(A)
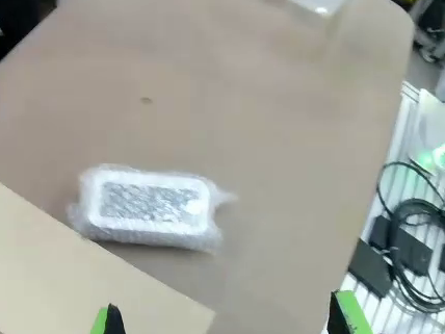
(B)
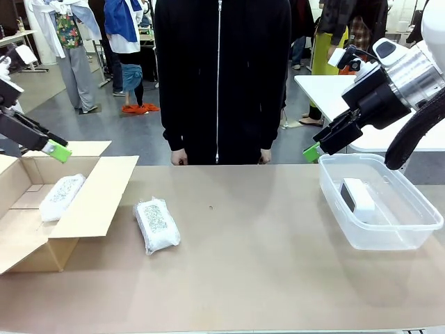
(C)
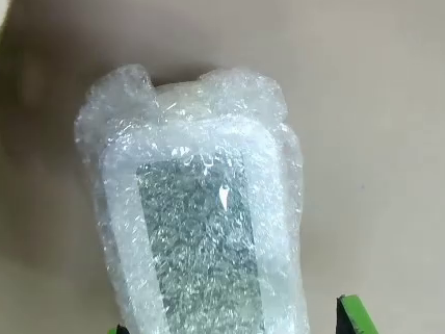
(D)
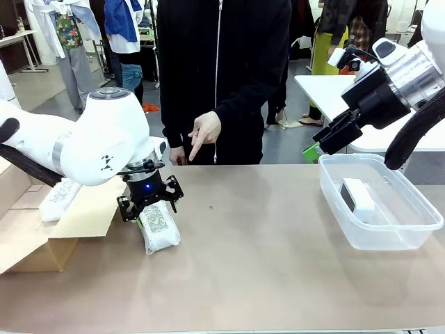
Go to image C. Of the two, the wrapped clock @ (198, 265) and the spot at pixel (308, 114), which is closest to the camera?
the wrapped clock @ (198, 265)
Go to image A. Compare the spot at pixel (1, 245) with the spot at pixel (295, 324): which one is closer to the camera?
the spot at pixel (1, 245)
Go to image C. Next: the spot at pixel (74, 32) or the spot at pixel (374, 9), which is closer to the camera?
the spot at pixel (74, 32)
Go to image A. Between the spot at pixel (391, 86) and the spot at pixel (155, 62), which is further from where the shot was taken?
the spot at pixel (391, 86)
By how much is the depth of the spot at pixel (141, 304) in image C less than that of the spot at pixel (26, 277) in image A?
0.155 m
